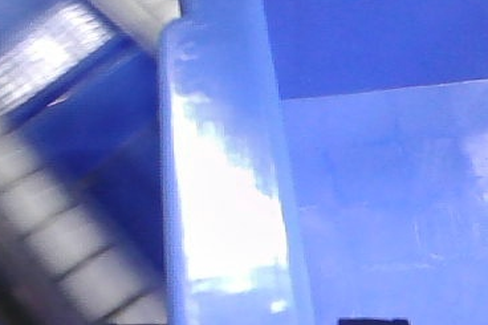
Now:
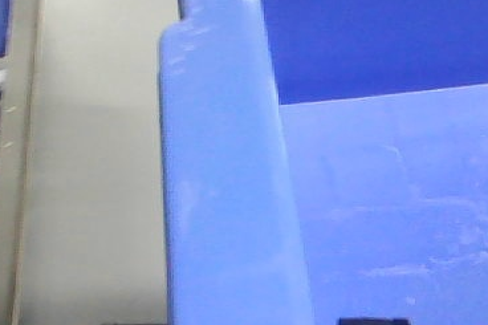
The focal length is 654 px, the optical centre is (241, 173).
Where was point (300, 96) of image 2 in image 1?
[302, 91]
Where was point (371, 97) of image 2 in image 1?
[373, 96]
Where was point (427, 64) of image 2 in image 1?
[428, 63]
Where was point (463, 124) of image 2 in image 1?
[464, 123]
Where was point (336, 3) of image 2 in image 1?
[337, 2]
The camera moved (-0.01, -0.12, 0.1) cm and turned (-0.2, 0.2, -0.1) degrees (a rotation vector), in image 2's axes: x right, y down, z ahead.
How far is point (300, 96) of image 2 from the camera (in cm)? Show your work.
Match in image 1: (302, 91)
Lens distortion: small
Without the rotation = (302, 91) rotated by (0.2, -0.2, 0.1) degrees = (300, 89)
Shift in y = 89 - 96 = -7 px, too small to triangulate
Depth by eye ≈ 33.3 cm
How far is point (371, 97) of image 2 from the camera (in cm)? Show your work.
Match in image 1: (373, 96)
Lens distortion: small
Without the rotation = (373, 96) rotated by (0.2, -0.2, 0.1) degrees = (371, 94)
Shift in y = 94 - 97 = -3 px, too small to triangulate
Depth by eye ≈ 33.1 cm
